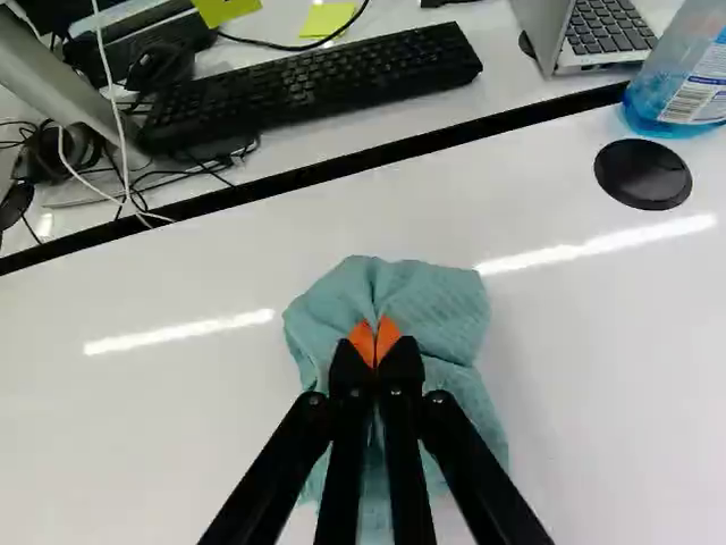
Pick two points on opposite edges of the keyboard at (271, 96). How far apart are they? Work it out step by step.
Real size ≈ 42.9 cm
Endpoints: (147, 125), (473, 49)
Size in the image = sqrt((473 - 147)^2 + (125 - 49)^2) = 335 px
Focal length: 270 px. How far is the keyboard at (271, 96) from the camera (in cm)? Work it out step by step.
Depth = focal length * real size / size in the image = 270 * 42.9 / 335 = 34.6 cm
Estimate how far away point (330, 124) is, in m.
0.351
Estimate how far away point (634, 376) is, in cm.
21.1
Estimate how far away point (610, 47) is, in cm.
30.1
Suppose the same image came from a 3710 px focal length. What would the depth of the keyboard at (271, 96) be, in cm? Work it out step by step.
Depth = focal length * real size / size in the image = 3710 * 42.9 / 335 = 475.1 cm
